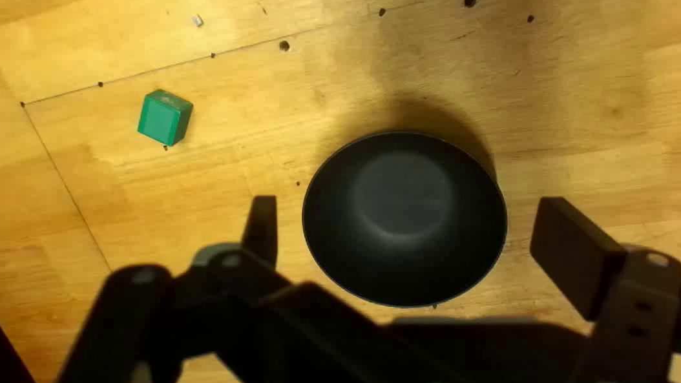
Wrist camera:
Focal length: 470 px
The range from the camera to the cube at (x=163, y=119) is 42.5cm.
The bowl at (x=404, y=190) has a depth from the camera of 43.8cm.
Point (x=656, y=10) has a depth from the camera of 35.1cm.
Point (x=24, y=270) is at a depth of 56.8cm.
